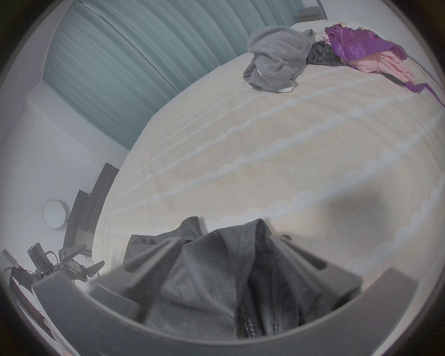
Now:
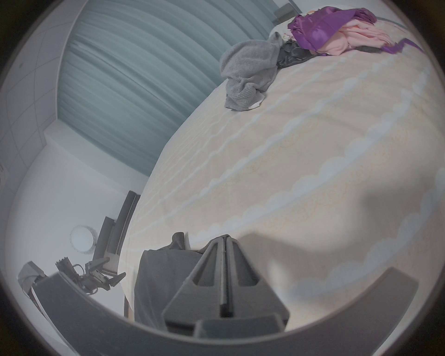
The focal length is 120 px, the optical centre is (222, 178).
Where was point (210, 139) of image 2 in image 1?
[226, 112]
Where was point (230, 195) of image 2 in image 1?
[270, 177]
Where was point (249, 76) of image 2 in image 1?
[285, 60]
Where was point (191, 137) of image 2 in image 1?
[193, 109]
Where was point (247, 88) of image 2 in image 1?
[285, 70]
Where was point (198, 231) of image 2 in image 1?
[222, 216]
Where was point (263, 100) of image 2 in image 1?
[294, 88]
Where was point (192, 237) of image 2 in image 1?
[211, 223]
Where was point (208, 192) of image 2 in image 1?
[234, 171]
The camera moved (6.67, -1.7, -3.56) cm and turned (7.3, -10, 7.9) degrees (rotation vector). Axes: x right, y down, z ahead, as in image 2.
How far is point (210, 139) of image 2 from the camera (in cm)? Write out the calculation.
Match in image 1: (226, 112)
Lens distortion: too large to triangulate
Estimated depth ≈ 30.2 cm
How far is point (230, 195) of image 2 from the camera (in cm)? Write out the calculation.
Match in image 1: (270, 177)
Lens distortion: small
With the camera's turn undone = (270, 177) rotated by (-7.3, 10, -7.9) degrees = (297, 184)
Disparity in x = 297 − 230 = 67 px
Pixels from centre = 297 − 222 = 75 px
Depth = (focal length × move right − pixels from centre × move ahead) ÷ disparity = (120 × 6.67 − 75 × (-3.56)) ÷ 67 = (800.4 − (-267)) ÷ 67 = 1067.4 ÷ 67 = 15.9 cm
